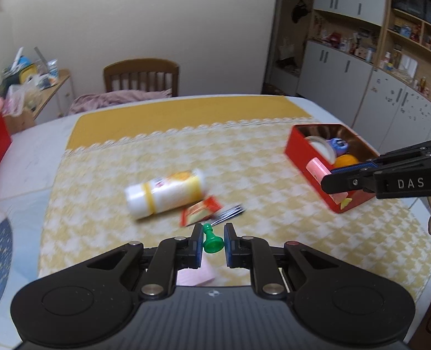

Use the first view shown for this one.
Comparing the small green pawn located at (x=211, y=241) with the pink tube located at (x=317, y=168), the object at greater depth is the pink tube.
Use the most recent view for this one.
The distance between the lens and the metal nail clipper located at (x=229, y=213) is 29 centimetres.
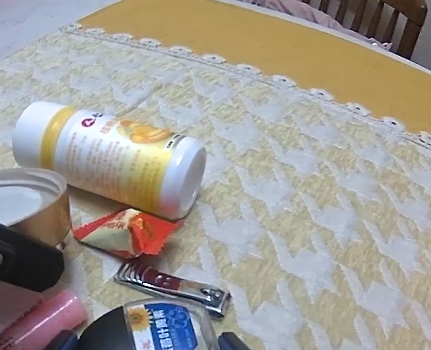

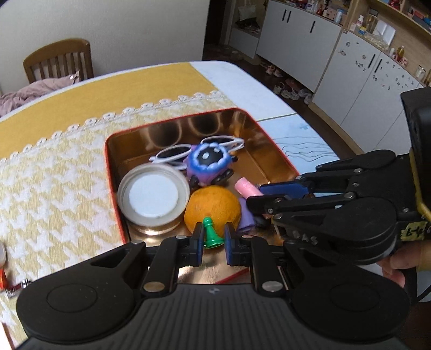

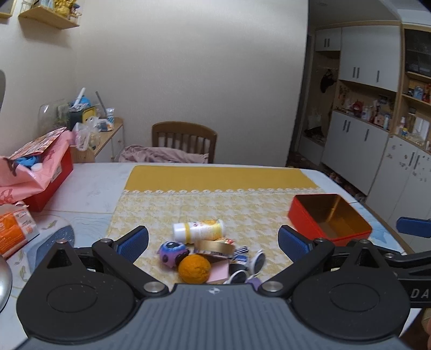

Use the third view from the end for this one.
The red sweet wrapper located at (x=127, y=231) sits 19 centimetres from the camera.
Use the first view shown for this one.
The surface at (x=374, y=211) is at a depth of 31 centimetres.
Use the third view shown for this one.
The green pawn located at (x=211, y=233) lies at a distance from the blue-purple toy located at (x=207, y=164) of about 9 centimetres.
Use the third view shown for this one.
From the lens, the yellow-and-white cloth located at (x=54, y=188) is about 22 centimetres away.
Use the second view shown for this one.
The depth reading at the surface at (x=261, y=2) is 96 centimetres.
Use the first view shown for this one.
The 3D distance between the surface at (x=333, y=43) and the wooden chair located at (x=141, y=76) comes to 245 centimetres.
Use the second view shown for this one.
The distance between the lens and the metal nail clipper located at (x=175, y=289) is 19 centimetres.
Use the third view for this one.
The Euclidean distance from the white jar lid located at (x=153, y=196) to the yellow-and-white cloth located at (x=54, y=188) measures 16 centimetres.
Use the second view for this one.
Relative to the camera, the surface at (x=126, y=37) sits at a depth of 42 centimetres.
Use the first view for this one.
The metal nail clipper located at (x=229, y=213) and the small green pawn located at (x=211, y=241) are 16 centimetres apart.
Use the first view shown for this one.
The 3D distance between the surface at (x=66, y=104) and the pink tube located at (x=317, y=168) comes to 108 centimetres.
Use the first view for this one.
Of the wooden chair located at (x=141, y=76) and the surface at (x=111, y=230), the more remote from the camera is the wooden chair located at (x=141, y=76).
